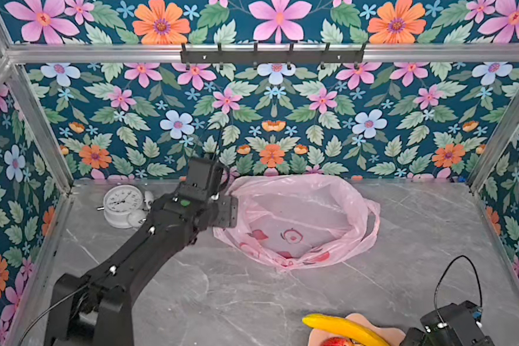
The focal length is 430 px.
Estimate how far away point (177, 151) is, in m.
1.189
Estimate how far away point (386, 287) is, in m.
1.019
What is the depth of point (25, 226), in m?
1.082
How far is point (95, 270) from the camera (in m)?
0.537
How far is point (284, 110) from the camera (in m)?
1.090
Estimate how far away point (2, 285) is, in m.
0.979
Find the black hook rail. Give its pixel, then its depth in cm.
(219, 56), 93.7 cm
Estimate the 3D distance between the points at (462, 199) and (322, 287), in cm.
51.3
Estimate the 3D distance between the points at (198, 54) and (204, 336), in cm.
61.4
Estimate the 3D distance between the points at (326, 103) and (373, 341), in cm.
58.3
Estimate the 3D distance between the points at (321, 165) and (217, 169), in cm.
55.2
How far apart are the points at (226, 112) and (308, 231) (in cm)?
37.4
